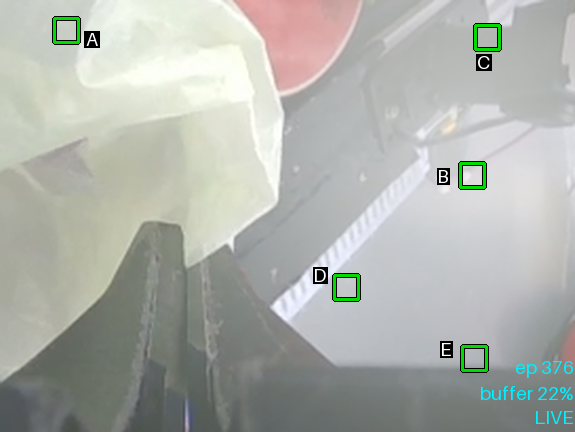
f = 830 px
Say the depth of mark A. Measured from the camera, mark A is 0.127 m away.
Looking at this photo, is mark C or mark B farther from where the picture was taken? Ranking mark C and mark B by depth, the farther comes out as mark B.
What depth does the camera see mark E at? The range from the camera to mark E is 0.817 m.
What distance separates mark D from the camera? Relative to the camera, mark D sits at a depth of 0.624 m.
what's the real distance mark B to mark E The straight-line distance between mark B and mark E is 0.179 m.
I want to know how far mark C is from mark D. Straight-line distance, mark C to mark D: 0.216 m.
